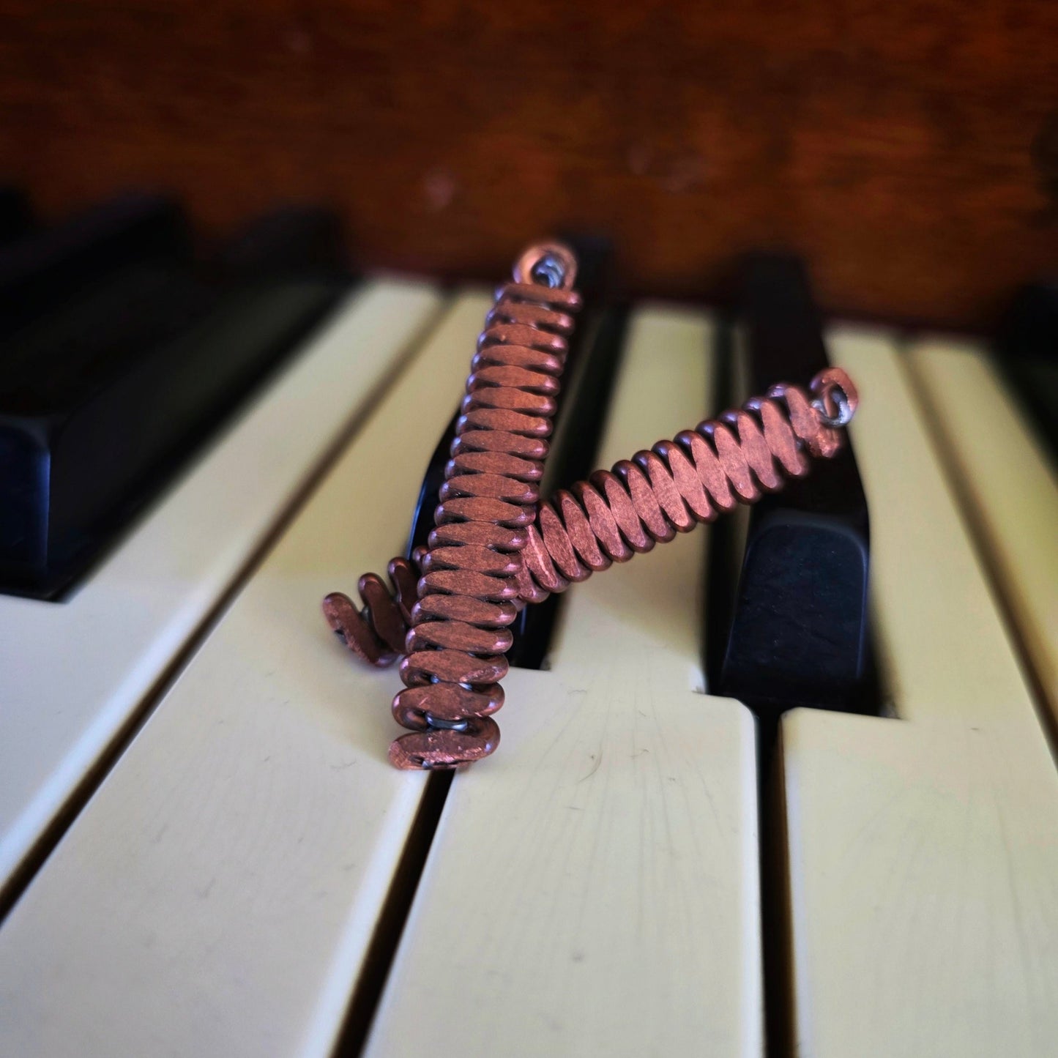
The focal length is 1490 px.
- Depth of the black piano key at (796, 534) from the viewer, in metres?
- 0.143 m.
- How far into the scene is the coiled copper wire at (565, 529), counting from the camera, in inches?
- 5.6 in.
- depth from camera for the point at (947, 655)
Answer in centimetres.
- 15.1 cm.
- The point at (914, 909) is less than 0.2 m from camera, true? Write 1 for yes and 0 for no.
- 1
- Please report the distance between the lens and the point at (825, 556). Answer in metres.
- 0.143 m.
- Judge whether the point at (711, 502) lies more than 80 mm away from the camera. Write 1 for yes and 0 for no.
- 1
